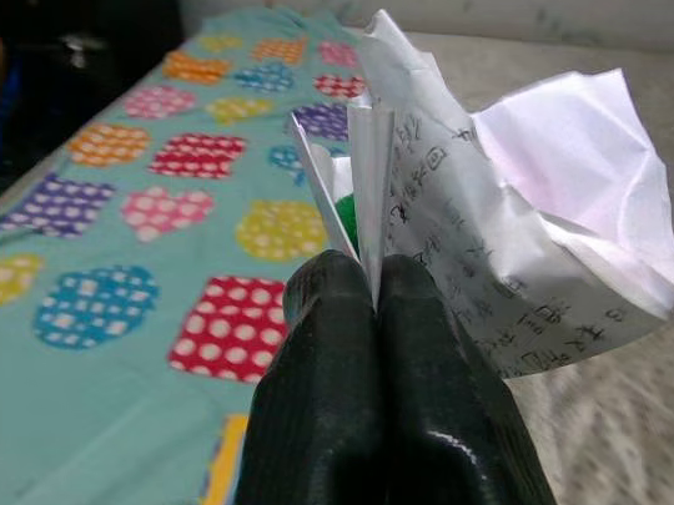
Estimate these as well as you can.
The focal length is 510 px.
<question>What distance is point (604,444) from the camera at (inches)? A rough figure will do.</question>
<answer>18</answer>
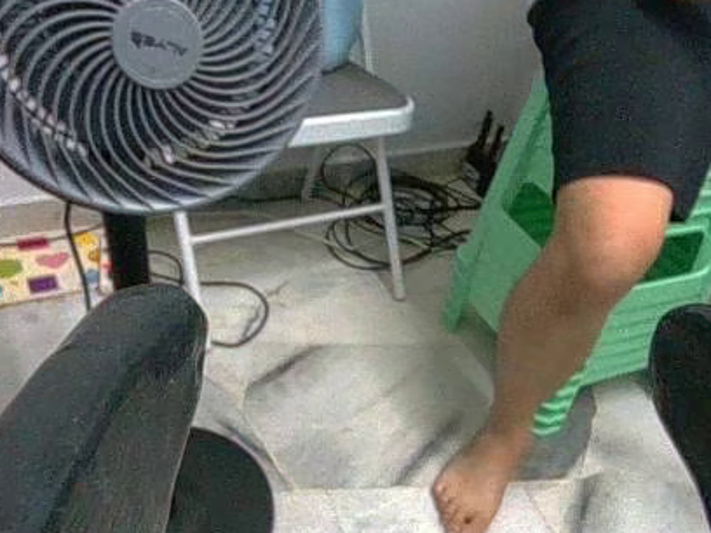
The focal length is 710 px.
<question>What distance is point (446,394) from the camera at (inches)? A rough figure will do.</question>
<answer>46</answer>
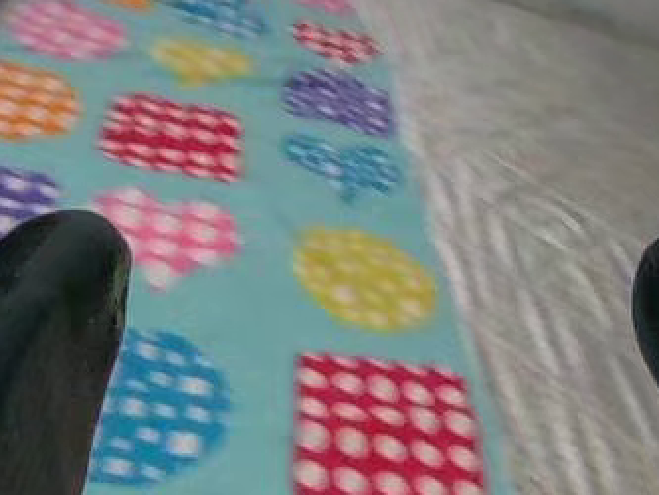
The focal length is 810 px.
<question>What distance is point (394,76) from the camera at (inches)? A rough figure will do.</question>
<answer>41</answer>
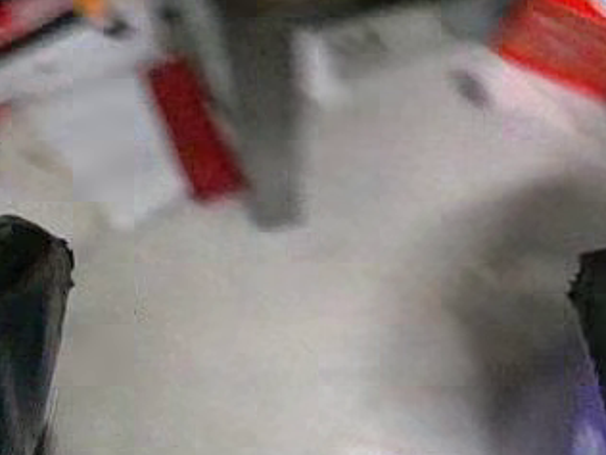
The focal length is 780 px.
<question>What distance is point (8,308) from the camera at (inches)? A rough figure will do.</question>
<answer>3</answer>
